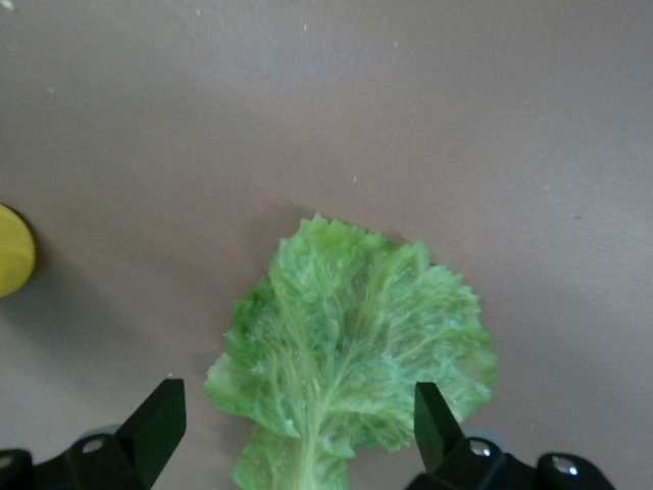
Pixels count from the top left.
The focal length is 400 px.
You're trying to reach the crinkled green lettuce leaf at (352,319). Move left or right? right
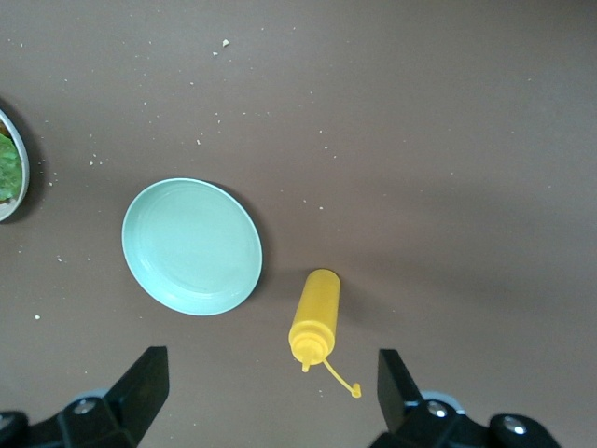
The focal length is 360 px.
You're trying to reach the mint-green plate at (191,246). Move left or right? left
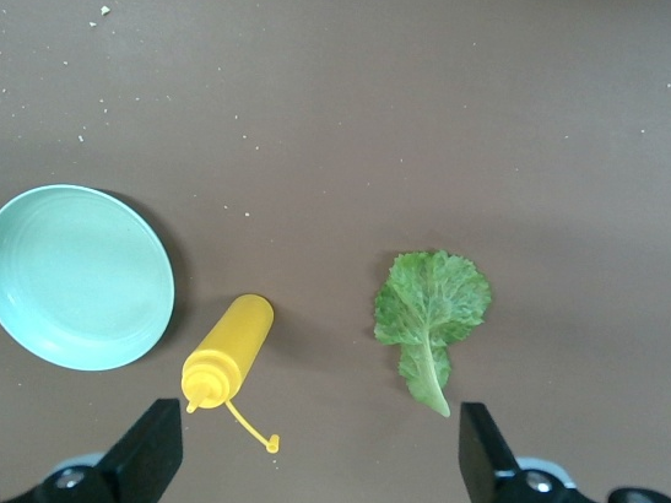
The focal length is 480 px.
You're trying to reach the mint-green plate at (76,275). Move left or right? left
